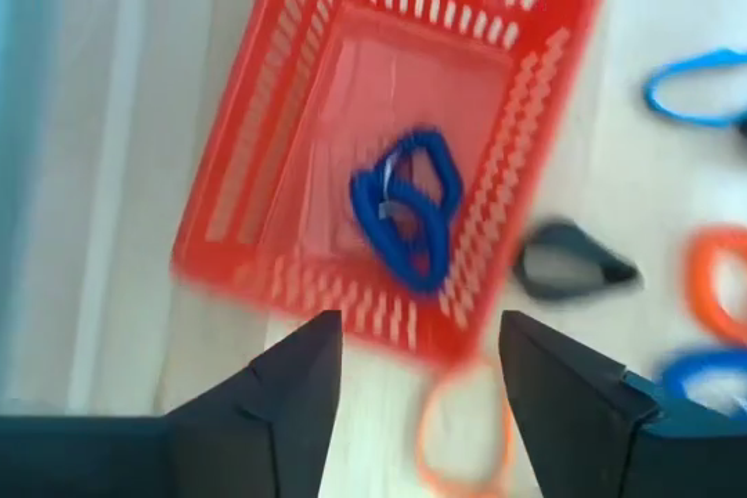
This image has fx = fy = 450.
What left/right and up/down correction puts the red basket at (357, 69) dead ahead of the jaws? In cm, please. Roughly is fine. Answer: I'd say 2 cm left and 6 cm up.
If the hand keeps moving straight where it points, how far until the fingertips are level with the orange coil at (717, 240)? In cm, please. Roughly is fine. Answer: That'd be 10 cm.
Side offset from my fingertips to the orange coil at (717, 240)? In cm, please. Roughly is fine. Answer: Estimate: 14 cm right.
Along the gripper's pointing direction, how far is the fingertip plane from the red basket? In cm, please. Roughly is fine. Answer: About 13 cm, forward only.
